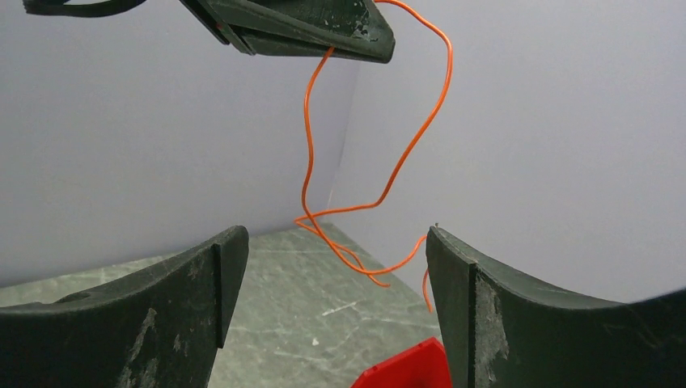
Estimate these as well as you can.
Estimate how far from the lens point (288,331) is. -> Roughly 59.0 cm from the viewpoint.
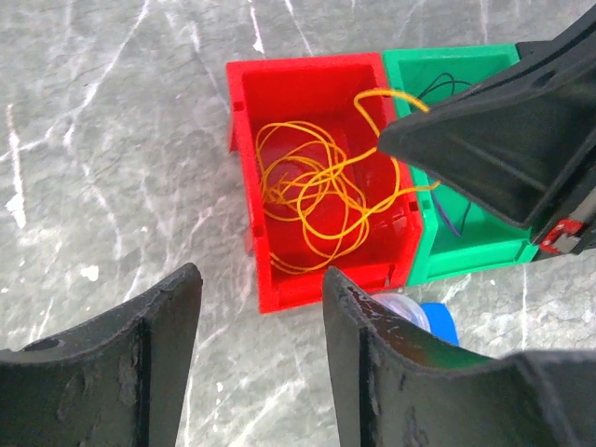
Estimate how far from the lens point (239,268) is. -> Roughly 33.5 cm from the viewpoint.
